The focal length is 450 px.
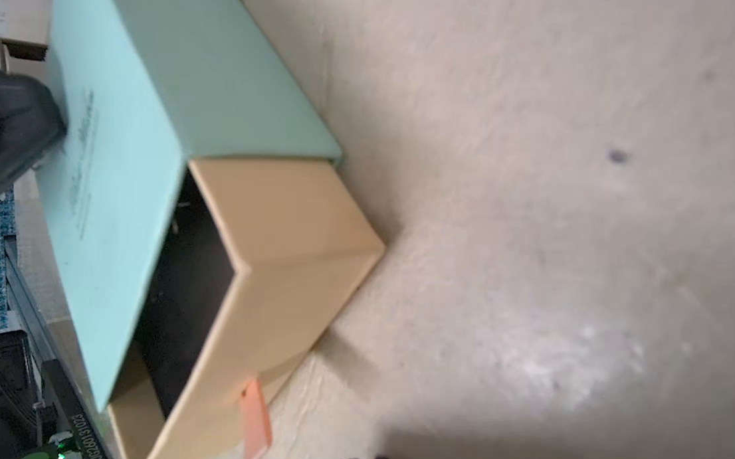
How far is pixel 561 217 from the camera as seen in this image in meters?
0.07

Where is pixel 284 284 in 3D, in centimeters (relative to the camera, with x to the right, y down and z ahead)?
(-1.4, 0.9, 7.5)

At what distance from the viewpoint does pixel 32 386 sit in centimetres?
38.1

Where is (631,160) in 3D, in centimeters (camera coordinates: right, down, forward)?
(3.5, -0.9, 6.0)

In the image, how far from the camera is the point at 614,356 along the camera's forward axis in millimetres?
64

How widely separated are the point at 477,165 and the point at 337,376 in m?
0.06

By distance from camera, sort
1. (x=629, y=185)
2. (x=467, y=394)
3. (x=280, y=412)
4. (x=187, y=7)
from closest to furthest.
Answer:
(x=629, y=185) < (x=467, y=394) < (x=187, y=7) < (x=280, y=412)

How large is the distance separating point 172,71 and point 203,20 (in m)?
0.02

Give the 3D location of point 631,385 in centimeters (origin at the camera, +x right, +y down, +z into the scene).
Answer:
(3.7, 2.0, 6.3)

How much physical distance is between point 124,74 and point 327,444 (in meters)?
0.09

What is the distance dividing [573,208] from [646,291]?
0.55 inches

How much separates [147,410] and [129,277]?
4.3 cm

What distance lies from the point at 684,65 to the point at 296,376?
10.1 centimetres

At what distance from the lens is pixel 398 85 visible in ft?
0.28

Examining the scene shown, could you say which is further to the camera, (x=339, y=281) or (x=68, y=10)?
(x=68, y=10)

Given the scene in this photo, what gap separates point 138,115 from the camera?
87mm

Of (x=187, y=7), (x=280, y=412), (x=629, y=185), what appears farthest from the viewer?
(x=280, y=412)

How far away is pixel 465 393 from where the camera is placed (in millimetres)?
82

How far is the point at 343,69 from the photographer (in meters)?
0.10

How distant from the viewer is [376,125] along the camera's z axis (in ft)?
0.30

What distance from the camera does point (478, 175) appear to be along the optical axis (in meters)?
0.07

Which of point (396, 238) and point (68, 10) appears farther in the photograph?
point (68, 10)

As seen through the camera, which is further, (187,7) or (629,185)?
(187,7)
